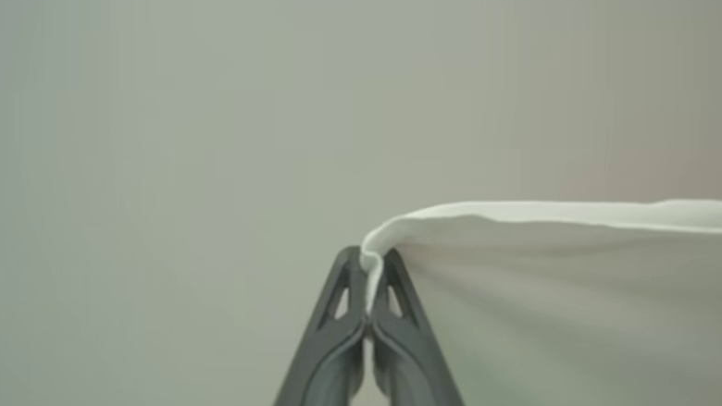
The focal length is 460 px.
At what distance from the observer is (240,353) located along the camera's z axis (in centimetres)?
35.3

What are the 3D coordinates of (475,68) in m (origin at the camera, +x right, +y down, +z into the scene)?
(0.086, -0.101, 0.347)

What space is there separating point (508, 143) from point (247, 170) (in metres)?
0.202

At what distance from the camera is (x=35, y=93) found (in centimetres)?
31.5

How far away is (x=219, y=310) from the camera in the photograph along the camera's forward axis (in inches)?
13.42

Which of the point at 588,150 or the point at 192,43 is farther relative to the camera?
the point at 588,150

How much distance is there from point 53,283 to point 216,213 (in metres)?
0.132

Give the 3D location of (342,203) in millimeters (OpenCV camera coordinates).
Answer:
(-14, 1, 347)

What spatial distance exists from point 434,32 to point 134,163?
239 mm

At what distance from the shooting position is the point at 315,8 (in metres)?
0.329

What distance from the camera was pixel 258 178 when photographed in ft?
1.094

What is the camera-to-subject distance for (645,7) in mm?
350

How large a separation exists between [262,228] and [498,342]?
223mm

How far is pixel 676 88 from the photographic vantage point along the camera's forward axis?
0.353 m

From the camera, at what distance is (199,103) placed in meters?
0.324

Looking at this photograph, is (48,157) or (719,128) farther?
(719,128)
